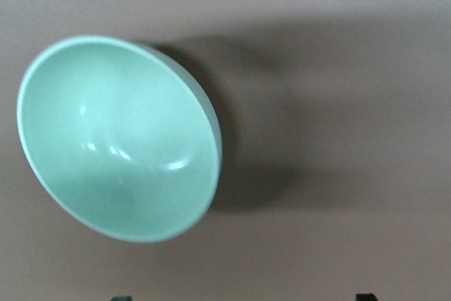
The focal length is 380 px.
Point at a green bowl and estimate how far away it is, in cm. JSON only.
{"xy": [119, 133], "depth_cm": 29.2}
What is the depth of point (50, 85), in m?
0.248
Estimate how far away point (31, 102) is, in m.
0.245
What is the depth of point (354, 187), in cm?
27.8
